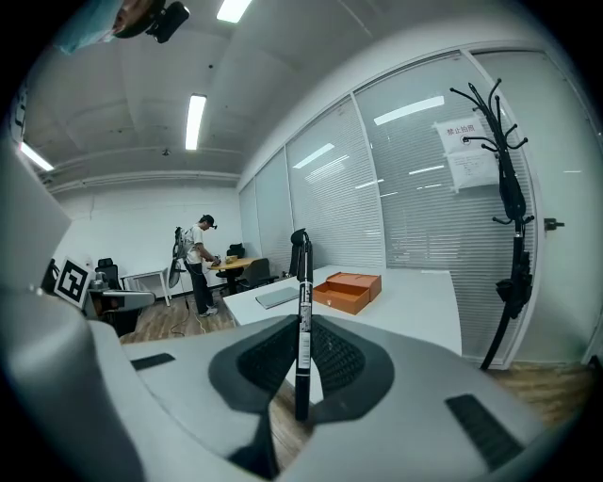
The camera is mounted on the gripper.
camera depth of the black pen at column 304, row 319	0.11m
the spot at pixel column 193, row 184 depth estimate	2.87m
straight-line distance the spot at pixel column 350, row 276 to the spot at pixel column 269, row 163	2.19m
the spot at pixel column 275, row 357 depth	0.07m
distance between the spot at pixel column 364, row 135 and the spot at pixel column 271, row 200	1.59m
